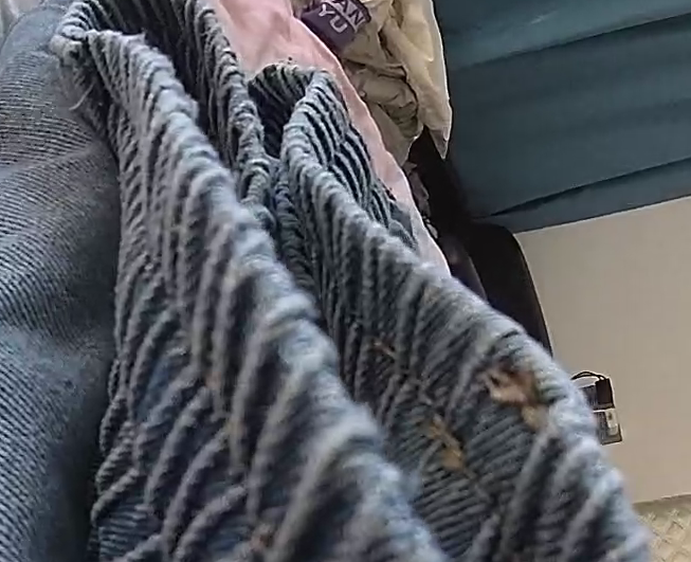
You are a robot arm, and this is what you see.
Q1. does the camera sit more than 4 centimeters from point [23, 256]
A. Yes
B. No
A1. A.

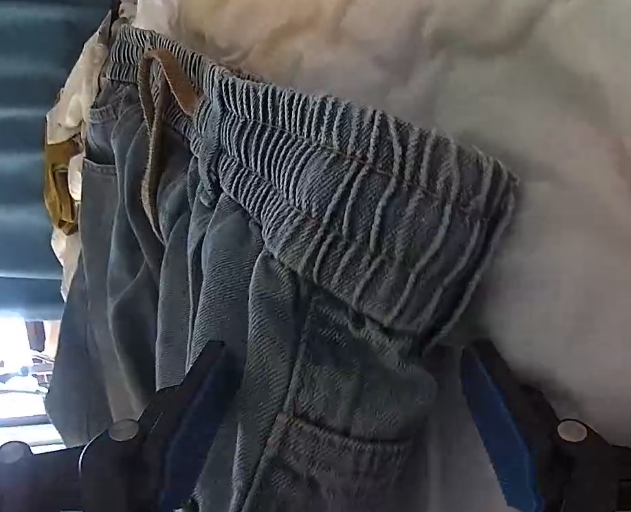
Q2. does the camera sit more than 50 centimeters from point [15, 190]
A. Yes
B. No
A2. A.

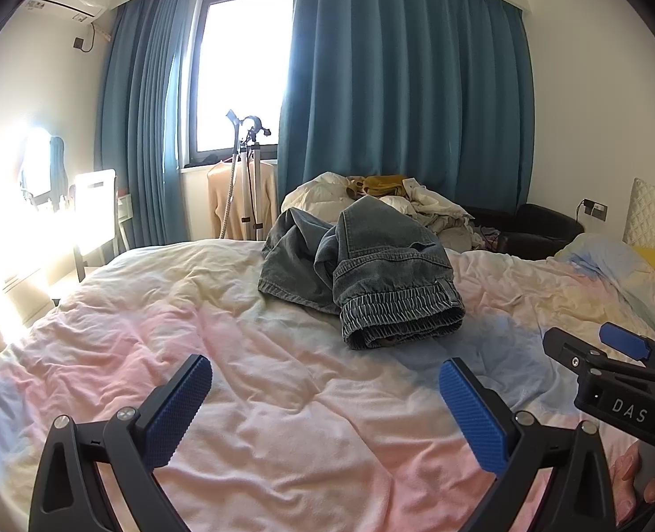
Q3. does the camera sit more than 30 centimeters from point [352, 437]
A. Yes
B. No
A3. B.

